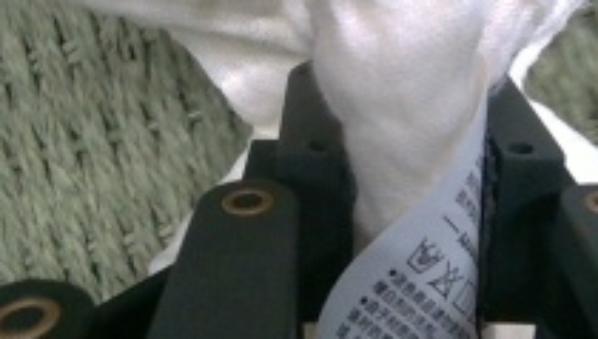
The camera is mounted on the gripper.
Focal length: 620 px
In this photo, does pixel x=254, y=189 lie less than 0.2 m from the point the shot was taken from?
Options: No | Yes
Yes
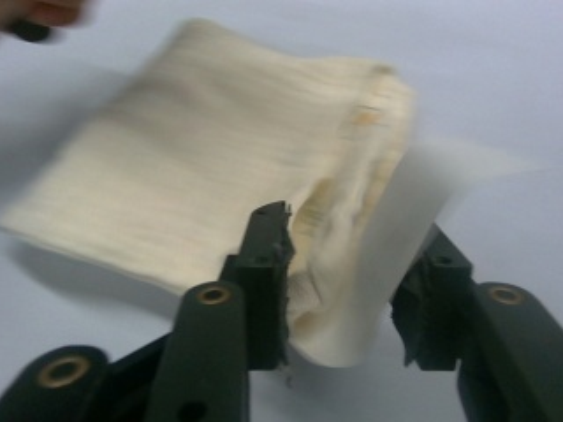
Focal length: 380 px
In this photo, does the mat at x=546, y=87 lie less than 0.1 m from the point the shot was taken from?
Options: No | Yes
No
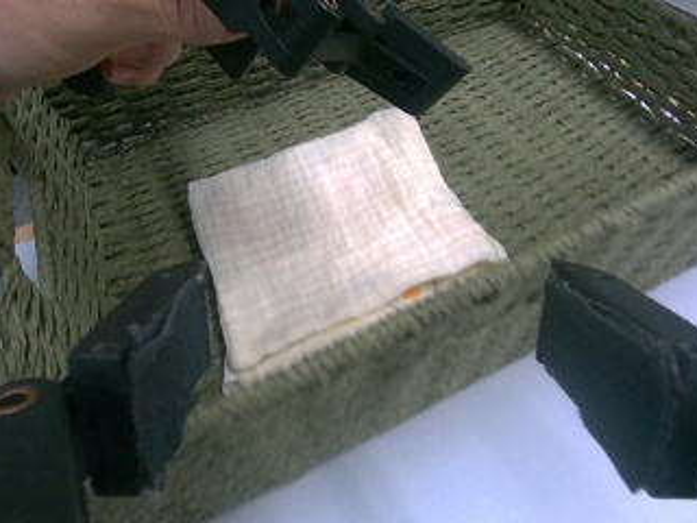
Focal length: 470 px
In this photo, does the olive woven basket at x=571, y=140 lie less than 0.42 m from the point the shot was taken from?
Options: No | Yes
Yes
